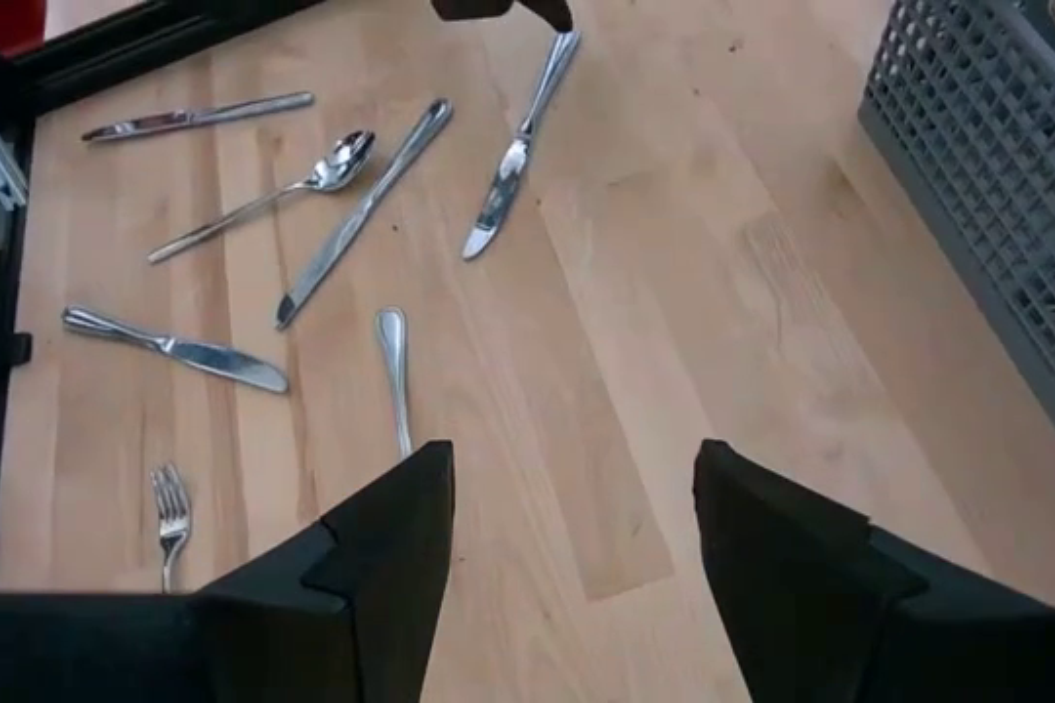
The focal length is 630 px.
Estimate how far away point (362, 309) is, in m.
0.431
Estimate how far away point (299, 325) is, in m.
0.437
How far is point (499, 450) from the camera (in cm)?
36.9
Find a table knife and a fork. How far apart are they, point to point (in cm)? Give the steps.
Table knife: at (432, 120), depth ≈ 48.5 cm
Fork: at (165, 477), depth ≈ 40.9 cm
Gap in the image plane ≈ 30.8 cm
Depth gap = 48.5 − 40.9 = 7.6 cm
Distance = √(gap in the image plane² + depth gap²) = √(30.8² + 7.6²) = 31.7 cm
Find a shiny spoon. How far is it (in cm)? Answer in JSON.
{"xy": [338, 168], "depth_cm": 47.3}
